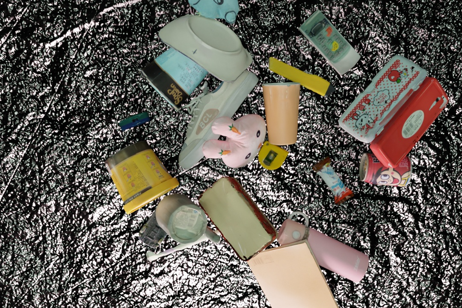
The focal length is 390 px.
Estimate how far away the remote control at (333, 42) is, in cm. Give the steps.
Edges: (308, 17), (352, 67)
Physical size parallel to the image plane ≈ 13.7 cm
Size in pixels = sqrt((352 - 308)^2 + (67 - 17)^2) = 67 px
Distance = focal length * physical size / size in pixels = 390 * 13.7 / 67 = 79.7 cm
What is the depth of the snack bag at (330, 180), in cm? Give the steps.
Edges: (320, 161), (346, 200)
Physical size parallel to the image plane ≈ 10.2 cm
Size in pixels = sqrt((346 - 320)^2 + (200 - 161)^2) = 47 px
Distance = focal length * physical size / size in pixels = 390 * 10.2 / 47 = 84.6 cm
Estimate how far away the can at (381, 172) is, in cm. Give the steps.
Edges: (359, 167), (411, 172)
Physical size parallel to the image plane ≈ 11.1 cm
Size in pixels = sqrt((411 - 359)^2 + (172 - 167)^2) = 52 px
Distance = focal length * physical size / size in pixels = 390 * 11.1 / 52 = 83.2 cm
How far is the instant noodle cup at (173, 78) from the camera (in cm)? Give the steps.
Edges: (154, 59), (193, 91)
Physical size parallel to the image plane ≈ 10.0 cm
Size in pixels = sqrt((193 - 154)^2 + (91 - 59)^2) = 50 px
Distance = focal length * physical size / size in pixels = 390 * 10.0 / 50 = 78.0 cm
